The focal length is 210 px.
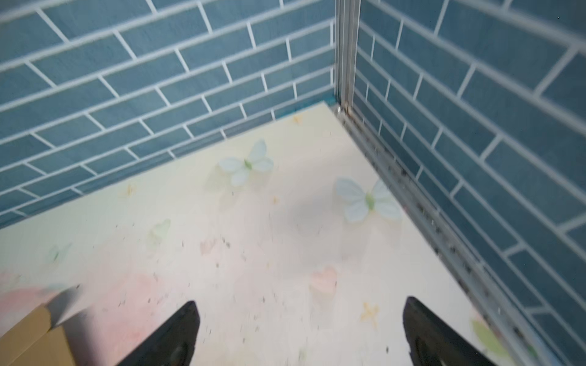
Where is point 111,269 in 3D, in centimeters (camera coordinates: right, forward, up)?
(-31.4, 34.6, -12.2)

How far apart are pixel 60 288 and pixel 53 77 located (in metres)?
0.315

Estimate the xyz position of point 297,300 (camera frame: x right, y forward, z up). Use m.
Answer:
(-0.001, 0.281, -0.139)

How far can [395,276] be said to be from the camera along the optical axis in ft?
0.918

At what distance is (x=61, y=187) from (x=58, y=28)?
318 mm

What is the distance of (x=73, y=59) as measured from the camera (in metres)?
0.306

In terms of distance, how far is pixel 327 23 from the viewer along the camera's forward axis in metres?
0.395

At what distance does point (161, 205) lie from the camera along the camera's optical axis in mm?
399

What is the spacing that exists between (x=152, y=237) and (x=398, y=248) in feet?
1.347

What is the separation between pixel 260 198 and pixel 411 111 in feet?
0.942

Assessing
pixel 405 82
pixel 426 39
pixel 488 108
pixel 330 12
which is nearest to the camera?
pixel 488 108

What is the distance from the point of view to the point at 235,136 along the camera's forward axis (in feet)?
1.541

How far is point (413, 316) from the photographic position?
0.271 ft

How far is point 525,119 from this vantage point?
195 millimetres

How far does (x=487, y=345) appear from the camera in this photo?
0.759ft

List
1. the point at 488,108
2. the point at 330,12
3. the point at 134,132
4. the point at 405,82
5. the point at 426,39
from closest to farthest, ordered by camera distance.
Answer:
the point at 488,108, the point at 426,39, the point at 405,82, the point at 330,12, the point at 134,132

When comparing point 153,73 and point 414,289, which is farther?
point 153,73

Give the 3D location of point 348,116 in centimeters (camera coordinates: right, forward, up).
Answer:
(12.0, 48.9, 16.6)

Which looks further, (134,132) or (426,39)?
(134,132)

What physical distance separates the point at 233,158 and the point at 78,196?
0.381 meters

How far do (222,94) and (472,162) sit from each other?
0.436 metres

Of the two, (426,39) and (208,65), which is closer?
(426,39)

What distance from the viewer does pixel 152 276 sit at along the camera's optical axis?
0.329 metres
